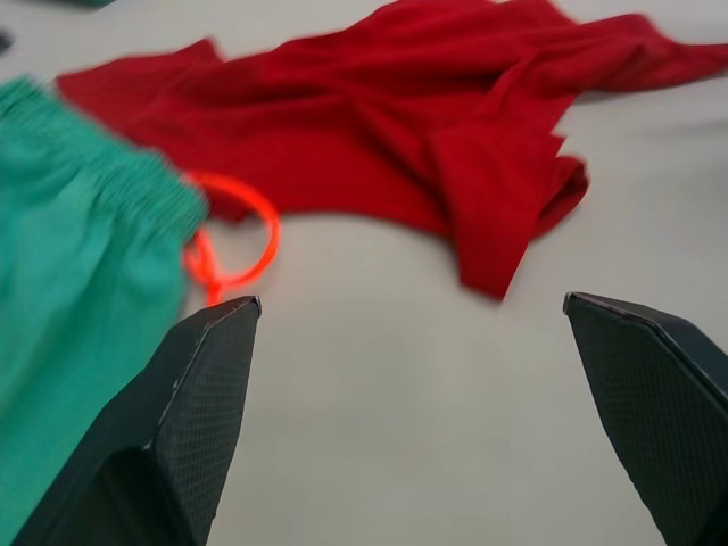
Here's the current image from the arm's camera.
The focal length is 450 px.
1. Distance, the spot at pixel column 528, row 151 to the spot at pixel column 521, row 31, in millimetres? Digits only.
147
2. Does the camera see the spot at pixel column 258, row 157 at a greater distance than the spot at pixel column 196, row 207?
Yes
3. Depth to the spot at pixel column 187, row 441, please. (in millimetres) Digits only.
62
